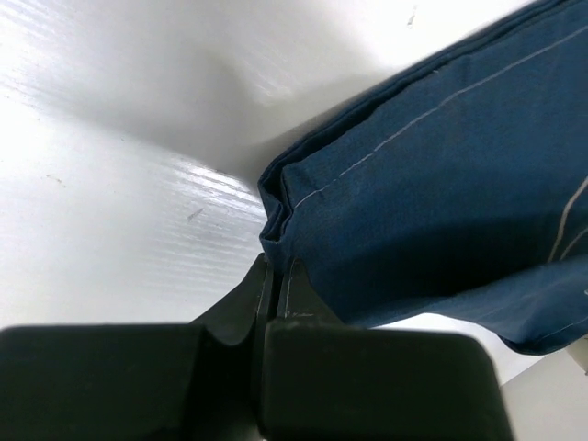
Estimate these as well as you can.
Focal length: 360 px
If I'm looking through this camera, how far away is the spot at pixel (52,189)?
13 cm.
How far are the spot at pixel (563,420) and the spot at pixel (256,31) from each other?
93 cm.
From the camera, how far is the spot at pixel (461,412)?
3 cm.
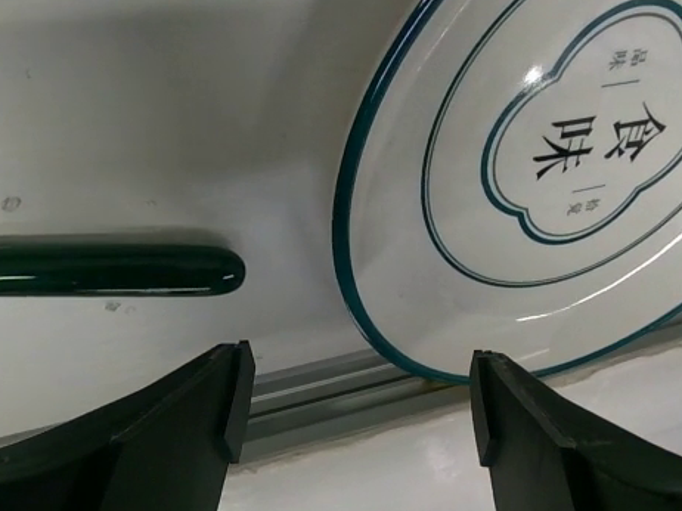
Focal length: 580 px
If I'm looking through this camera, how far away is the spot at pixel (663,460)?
7 cm.
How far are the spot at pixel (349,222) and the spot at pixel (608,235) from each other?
11 cm.
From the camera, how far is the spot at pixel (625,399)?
29 cm.
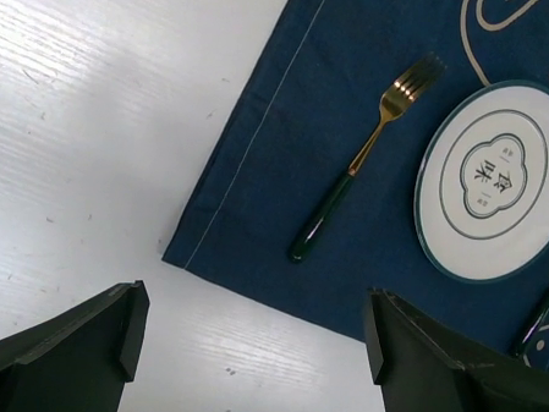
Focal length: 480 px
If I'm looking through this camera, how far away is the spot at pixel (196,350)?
38 cm.
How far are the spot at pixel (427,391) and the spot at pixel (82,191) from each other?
29 cm.
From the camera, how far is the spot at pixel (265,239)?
38 cm.
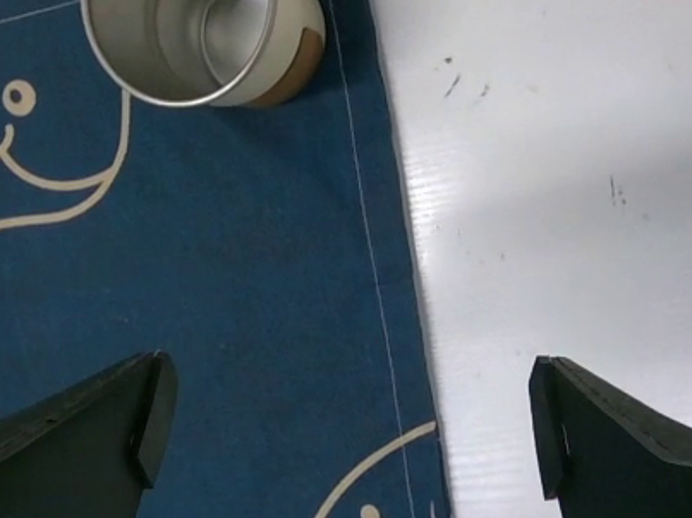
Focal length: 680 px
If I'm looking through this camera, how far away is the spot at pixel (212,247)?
35 cm.
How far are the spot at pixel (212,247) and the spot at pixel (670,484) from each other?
29 cm.
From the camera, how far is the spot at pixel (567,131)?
30 cm.
